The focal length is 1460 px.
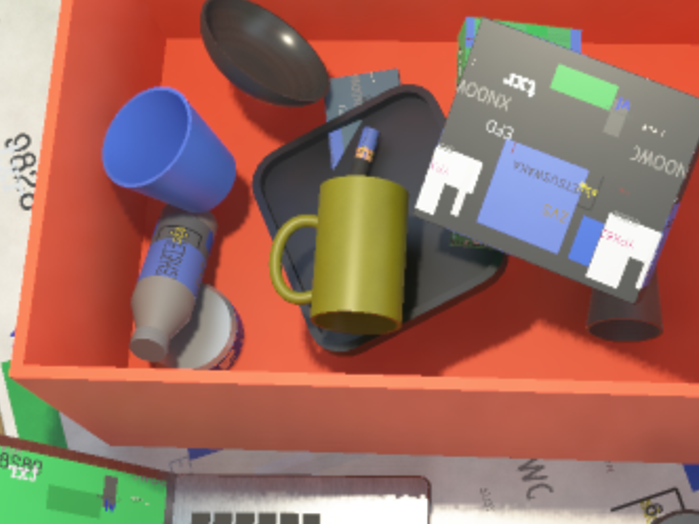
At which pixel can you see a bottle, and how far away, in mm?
(169,278), 1231 mm

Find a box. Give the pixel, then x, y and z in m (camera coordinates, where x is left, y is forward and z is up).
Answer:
(563, 160), at (-0.158, 1.082, 0.075)

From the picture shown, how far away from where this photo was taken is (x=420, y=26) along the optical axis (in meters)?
1.347

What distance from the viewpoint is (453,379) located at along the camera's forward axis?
3.380ft

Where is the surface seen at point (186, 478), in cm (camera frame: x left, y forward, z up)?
(13.9, 125.7, -18.5)

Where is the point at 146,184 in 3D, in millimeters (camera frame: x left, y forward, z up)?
(161, 1201, 61)

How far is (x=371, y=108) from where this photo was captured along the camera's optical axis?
4.152 ft

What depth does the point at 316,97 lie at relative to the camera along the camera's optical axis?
1250 mm

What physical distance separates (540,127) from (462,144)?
61 mm

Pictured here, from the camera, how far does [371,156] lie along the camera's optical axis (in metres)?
1.240

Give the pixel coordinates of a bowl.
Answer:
(262, 53)

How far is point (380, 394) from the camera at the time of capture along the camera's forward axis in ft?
3.466

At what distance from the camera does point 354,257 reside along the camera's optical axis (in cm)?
111.7

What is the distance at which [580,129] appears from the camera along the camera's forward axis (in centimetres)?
107.6
